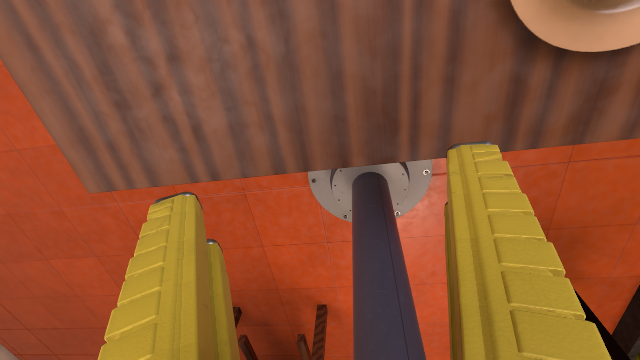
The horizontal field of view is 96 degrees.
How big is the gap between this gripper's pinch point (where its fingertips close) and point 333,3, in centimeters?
30.5

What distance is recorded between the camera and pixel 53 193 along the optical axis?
5.097 feet

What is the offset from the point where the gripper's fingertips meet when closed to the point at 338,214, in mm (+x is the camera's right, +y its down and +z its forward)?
(87, 153, 1254)

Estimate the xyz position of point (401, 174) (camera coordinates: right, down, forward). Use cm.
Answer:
(32.4, -2.2, 115.5)

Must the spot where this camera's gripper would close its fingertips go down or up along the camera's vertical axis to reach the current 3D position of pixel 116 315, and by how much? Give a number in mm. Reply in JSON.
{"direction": "down", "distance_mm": 24}

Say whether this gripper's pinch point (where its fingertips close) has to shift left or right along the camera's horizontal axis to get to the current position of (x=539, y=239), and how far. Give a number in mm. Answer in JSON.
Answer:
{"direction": "right", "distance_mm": 54}

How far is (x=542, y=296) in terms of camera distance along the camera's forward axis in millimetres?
61

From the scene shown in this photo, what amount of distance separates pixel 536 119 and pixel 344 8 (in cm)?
29.9

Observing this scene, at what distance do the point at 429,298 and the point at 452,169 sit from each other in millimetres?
1844

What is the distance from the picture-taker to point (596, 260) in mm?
1461

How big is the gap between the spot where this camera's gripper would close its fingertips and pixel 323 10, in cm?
30.3

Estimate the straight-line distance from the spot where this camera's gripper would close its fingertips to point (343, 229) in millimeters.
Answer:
1384

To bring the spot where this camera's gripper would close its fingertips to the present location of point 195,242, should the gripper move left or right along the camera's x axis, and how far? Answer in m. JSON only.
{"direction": "left", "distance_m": 0.047}

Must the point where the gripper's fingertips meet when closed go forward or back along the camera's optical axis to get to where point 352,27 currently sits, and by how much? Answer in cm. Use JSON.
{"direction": "forward", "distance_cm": 21.5}

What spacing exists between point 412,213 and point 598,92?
1.080 meters

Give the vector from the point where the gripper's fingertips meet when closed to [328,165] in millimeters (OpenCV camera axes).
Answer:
(11, -36, 317)

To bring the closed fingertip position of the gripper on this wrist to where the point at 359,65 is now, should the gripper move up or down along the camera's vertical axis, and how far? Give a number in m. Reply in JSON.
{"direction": "up", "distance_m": 0.164}

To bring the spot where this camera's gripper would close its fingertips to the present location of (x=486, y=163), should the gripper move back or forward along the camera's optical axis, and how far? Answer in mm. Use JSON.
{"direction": "back", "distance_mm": 36}

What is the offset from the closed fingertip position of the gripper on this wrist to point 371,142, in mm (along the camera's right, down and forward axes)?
(75, -69, 290)

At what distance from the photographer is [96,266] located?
1.832m
